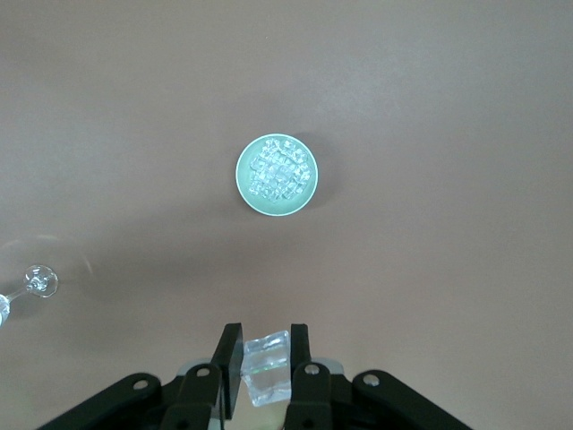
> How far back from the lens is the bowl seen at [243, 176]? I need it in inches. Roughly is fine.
23 inches
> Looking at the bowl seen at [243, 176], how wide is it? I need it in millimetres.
135 millimetres
